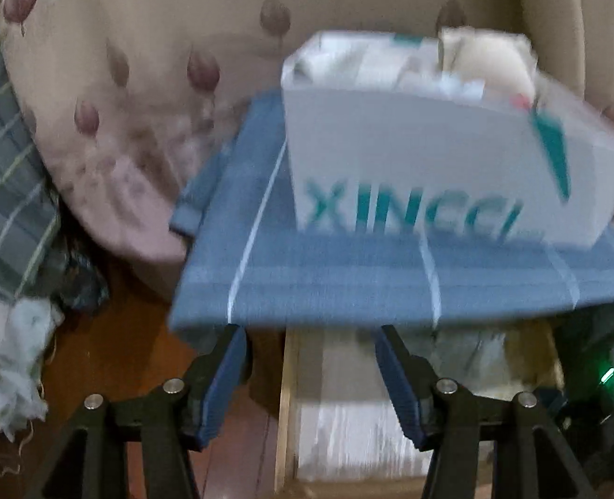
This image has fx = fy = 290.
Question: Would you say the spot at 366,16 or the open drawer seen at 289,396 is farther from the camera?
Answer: the spot at 366,16

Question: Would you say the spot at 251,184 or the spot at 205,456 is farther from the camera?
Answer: the spot at 205,456

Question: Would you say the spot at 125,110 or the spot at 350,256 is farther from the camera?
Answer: the spot at 125,110

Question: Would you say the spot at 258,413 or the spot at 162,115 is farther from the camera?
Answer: the spot at 258,413

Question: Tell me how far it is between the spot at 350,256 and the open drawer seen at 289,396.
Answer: 179 millimetres

